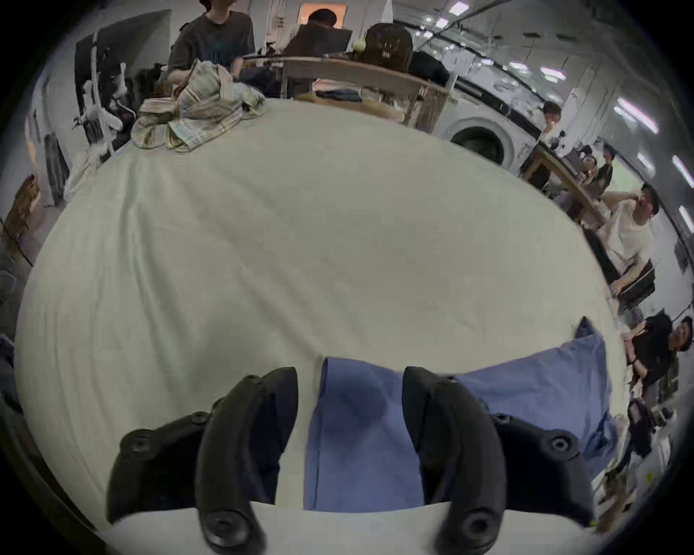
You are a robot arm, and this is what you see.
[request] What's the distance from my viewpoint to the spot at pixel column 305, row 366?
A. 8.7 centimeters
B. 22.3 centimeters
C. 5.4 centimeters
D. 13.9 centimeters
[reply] D
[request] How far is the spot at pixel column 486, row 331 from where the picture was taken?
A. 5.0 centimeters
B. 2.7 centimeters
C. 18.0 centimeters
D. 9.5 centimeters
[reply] C
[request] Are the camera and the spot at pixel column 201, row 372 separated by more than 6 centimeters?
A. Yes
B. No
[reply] A
